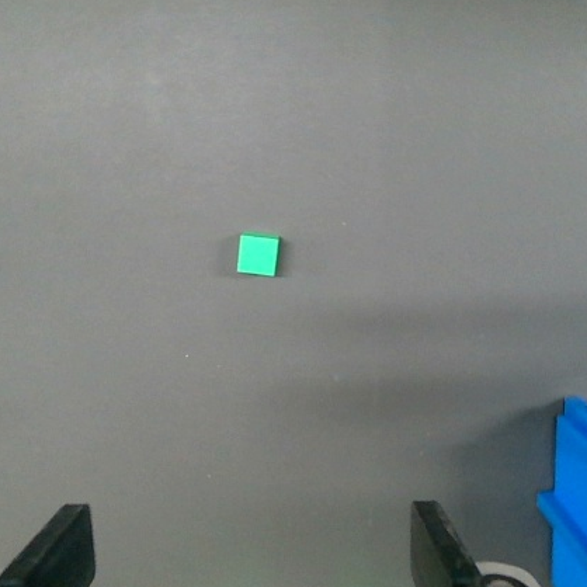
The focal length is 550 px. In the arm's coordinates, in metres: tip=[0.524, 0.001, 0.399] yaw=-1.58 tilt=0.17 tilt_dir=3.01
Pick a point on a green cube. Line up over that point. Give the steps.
Green cube: pixel (260, 249)
Going straight down, the gripper lands at: (286, 293)
Error right in the picture: about -0.022 m
Error up in the picture: about 0.049 m
Picture right, in the arm's axes = (cos(yaw), sin(yaw)) = (cos(-1.58), sin(-1.58)) = (-0.009, -1.000)
Picture up, in the arm's axes = (-sin(yaw), cos(yaw)) = (1.000, -0.009)
Move = error right * picture right + error up * picture up = -0.022 * (-0.009, -1.000) + 0.049 * (1.000, -0.009) = (0.049, 0.022) m
Target = tip + move = (0.524, 0.001) + (0.049, 0.022) = (0.573, 0.023) m
Distance to move = sqrt(0.049^2 + 0.022^2) = 0.054 m
Lined up already (within 0.02 m)? 0.054 >= 0.02, so no
